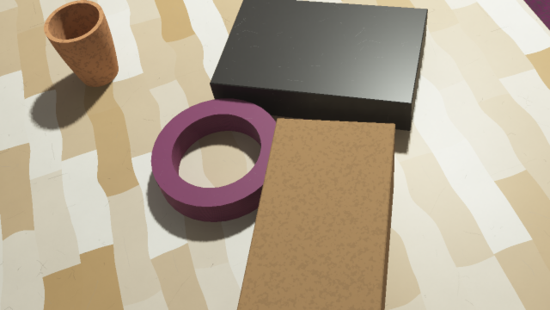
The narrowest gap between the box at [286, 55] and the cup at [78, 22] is 10.8 centimetres.
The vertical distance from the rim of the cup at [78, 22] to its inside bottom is 6.5 centimetres.
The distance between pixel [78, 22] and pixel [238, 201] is 25.5 centimetres.
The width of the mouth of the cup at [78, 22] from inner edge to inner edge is 4.8 centimetres.
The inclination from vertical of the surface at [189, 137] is 0 deg.
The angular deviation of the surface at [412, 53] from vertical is 90 deg.
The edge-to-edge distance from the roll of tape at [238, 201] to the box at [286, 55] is 0.4 centimetres.
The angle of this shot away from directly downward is 37 deg.
